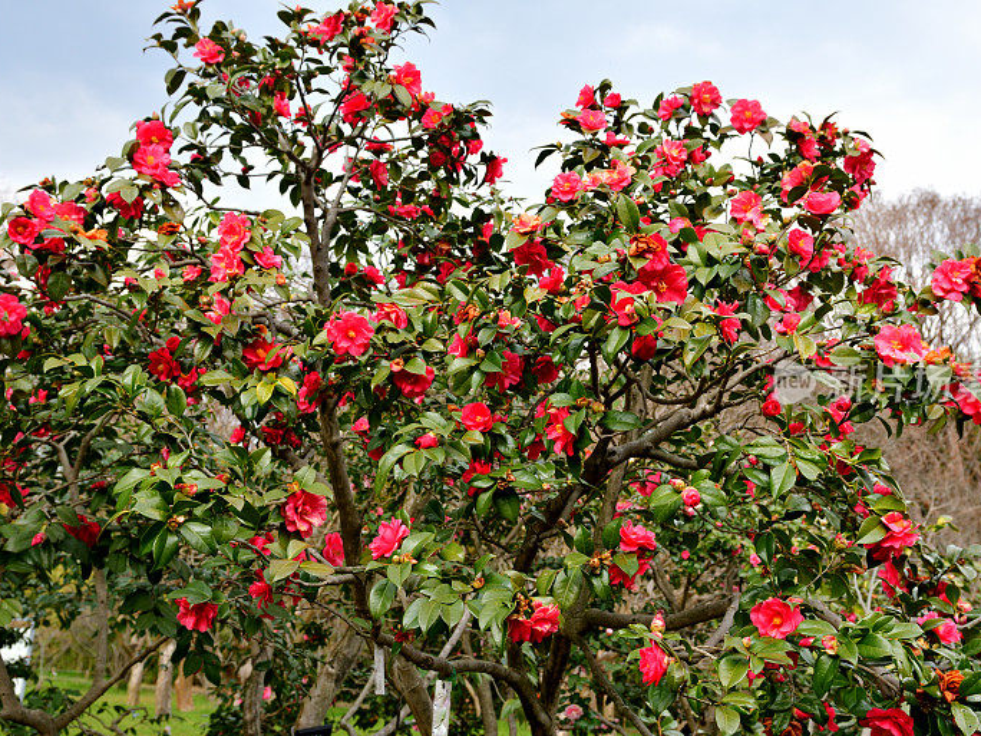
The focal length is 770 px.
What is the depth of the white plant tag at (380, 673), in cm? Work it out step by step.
Endpoints: (379, 646), (379, 695)
Real size ≈ 13.3 cm
Apparent size = 695 - 646 = 49 px
Distance = focal length * real size / apparent size = 770 * 13.3 / 49 = 209.0 cm
